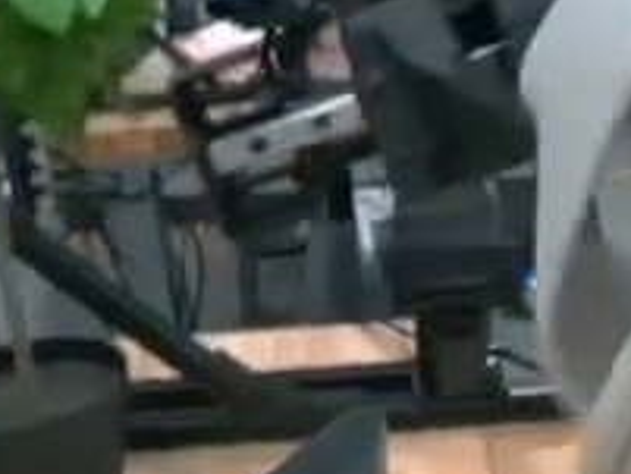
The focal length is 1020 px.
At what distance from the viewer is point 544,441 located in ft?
2.220

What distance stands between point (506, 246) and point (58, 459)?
0.300 metres

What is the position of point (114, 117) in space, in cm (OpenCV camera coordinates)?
(-33.7, -20.3, 183.3)

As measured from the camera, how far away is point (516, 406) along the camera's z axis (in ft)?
2.288

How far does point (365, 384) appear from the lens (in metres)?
0.755

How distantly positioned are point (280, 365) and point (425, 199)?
0.509 meters

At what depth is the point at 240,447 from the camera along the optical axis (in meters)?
0.725

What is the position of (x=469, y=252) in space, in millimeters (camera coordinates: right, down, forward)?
(102, 10, 661)

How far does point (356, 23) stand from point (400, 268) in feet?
1.205

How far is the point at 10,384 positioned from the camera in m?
0.648

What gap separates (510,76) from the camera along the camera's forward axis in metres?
0.299

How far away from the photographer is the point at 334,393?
728mm

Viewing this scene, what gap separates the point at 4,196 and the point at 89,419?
13.6cm

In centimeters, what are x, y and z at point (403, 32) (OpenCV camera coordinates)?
(2.7, -6.1, 30.6)

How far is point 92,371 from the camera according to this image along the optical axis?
2.127 ft

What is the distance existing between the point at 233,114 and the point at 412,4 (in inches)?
2.62

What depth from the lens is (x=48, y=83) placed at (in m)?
0.486
